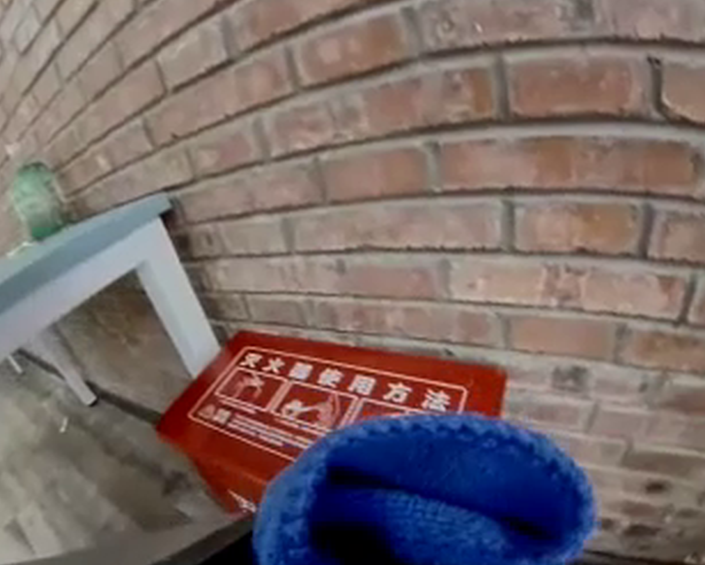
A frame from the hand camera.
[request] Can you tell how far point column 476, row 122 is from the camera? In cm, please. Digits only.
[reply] 29.7
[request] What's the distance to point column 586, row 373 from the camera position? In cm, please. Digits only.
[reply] 35.9
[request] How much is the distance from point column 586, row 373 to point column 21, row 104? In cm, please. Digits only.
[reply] 106.5
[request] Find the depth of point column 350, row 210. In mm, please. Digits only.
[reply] 382
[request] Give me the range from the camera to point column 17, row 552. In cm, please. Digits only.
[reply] 58.2
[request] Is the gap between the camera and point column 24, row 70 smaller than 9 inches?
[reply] no
